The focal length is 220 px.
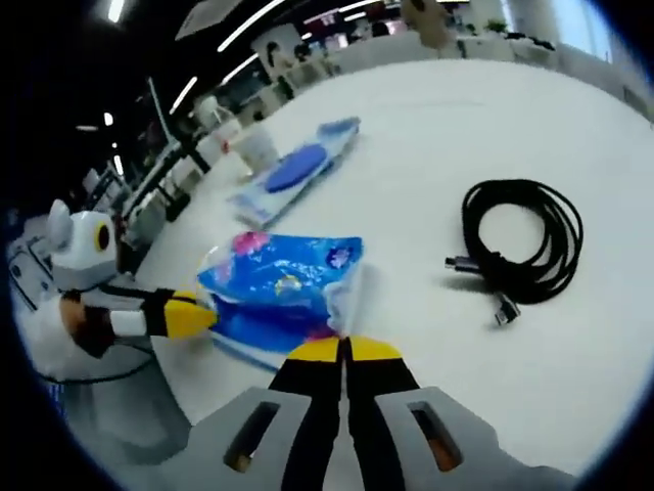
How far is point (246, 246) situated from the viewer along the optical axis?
0.605 feet

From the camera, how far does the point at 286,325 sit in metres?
0.136

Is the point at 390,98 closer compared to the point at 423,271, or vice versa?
the point at 423,271

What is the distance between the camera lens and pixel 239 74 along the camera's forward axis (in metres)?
3.316

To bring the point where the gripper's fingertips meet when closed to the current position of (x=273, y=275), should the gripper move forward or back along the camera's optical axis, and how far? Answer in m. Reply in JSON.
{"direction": "forward", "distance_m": 0.027}

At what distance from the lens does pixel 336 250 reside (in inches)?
6.02

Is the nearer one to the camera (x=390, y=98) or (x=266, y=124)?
(x=390, y=98)

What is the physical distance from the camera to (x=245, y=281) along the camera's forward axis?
16.0 centimetres

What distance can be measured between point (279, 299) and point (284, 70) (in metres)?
3.758

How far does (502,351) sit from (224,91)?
17.953 feet

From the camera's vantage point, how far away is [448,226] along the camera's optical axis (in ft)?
0.521

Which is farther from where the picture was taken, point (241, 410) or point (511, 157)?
point (511, 157)

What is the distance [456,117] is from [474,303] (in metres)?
0.282

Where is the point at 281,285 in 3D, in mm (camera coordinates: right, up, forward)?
(-40, -33, 144)

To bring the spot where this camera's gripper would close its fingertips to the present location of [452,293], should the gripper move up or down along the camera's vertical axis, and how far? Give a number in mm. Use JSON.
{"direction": "up", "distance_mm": 19}

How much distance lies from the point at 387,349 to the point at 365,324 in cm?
5.0

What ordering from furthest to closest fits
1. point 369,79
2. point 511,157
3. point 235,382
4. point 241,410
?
point 369,79, point 511,157, point 235,382, point 241,410

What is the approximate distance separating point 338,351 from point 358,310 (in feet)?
0.170

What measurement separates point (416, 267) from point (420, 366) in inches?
2.78

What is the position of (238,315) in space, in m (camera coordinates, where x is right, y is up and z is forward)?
(-0.081, -0.062, 0.154)

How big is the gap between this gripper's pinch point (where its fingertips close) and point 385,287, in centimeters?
3.7

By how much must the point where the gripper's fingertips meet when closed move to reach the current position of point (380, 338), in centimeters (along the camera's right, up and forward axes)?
(1.6, -0.9, 0.0)

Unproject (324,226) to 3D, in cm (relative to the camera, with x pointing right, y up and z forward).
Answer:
(-1.4, 1.2, 21.3)

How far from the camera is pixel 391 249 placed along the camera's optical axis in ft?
0.549

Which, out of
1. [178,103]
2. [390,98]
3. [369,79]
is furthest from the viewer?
[178,103]

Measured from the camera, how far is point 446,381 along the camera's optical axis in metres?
0.094

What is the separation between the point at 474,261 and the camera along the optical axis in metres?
0.117
